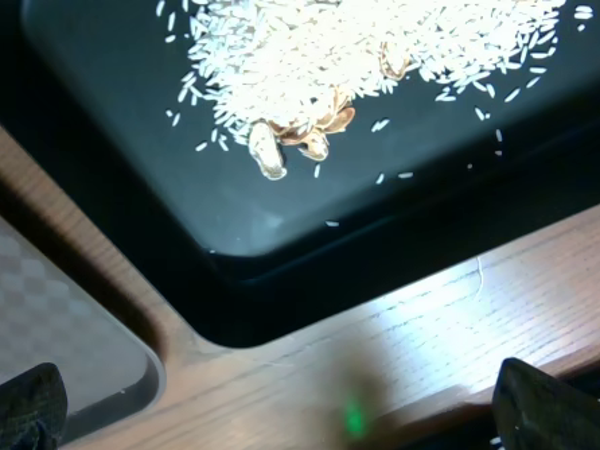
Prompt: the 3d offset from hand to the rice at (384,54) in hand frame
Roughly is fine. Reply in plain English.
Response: Should be 5 cm to the right, 7 cm up and 12 cm forward.

